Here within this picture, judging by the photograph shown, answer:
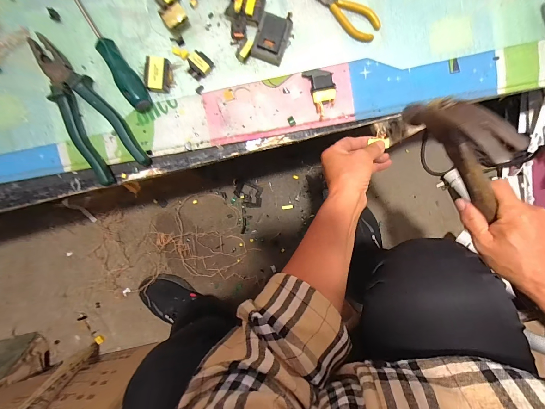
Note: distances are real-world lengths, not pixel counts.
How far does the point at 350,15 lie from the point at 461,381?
417 mm

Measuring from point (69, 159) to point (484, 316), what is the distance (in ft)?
1.726

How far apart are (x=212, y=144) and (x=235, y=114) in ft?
0.170

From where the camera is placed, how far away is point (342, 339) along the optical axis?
0.867 ft

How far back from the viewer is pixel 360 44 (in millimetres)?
360

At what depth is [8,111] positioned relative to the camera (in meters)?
0.357

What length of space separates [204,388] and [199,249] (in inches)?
18.02

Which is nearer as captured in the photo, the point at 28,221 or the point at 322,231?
the point at 322,231

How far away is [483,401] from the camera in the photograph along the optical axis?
0.186 metres

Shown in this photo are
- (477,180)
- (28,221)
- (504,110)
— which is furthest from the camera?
(28,221)

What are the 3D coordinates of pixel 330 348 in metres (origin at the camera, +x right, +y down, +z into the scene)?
(0.057, 0.140, 0.258)

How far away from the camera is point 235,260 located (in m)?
0.668

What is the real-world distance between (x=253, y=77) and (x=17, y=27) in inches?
12.41

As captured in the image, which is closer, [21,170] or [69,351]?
[21,170]

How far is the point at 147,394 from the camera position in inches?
10.71

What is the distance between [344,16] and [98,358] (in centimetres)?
85.9

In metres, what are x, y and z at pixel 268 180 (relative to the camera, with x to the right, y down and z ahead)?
(-0.010, -0.061, 0.666)

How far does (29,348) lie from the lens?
2.024 ft

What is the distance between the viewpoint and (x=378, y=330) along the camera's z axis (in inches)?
12.35

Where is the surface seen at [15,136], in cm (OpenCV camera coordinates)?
(-35.1, -9.3, 36.1)

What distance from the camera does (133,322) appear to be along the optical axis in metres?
0.679

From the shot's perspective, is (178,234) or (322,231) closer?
(322,231)

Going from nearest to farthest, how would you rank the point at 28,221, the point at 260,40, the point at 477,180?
the point at 477,180 < the point at 260,40 < the point at 28,221
